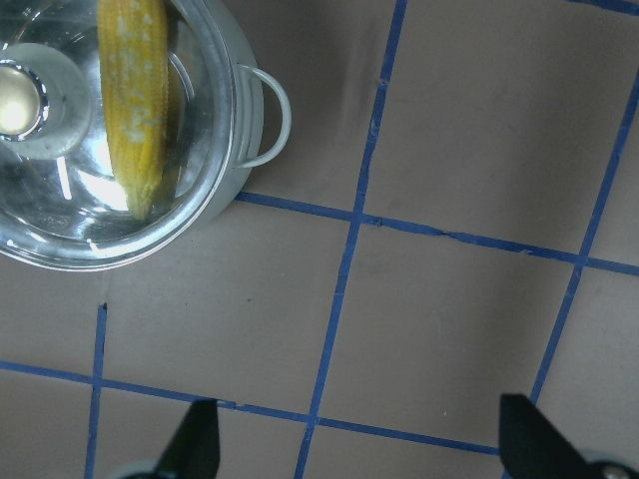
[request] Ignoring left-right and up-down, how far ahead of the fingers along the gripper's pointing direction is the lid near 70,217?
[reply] Roughly 214 mm
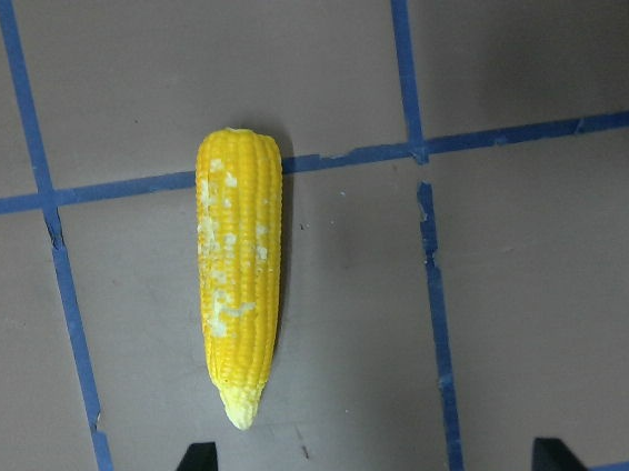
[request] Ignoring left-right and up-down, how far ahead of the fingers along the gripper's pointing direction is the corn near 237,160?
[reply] Roughly 131 mm
